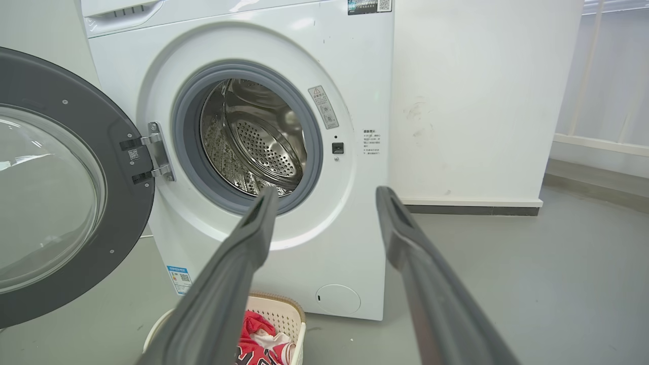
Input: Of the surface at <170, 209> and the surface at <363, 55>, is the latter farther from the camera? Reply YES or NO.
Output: NO
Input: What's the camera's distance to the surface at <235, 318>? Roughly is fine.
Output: 7 centimeters
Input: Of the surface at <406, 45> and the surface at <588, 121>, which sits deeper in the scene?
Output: the surface at <588, 121>
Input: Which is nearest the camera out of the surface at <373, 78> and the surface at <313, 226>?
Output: the surface at <373, 78>
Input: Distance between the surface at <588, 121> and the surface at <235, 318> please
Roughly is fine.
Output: 179 centimeters
